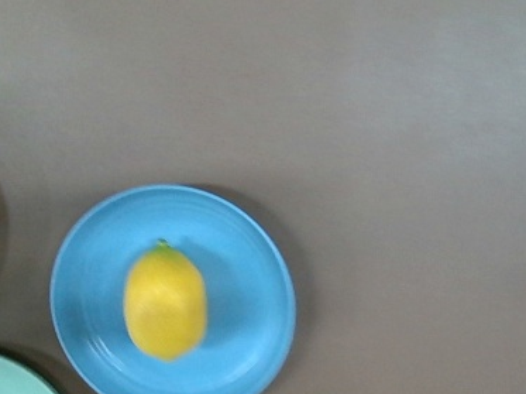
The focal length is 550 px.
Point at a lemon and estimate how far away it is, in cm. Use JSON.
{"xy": [165, 304], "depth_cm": 39.3}
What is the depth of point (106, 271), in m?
0.444
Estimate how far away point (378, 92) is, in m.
0.419
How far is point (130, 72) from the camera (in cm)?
42.5
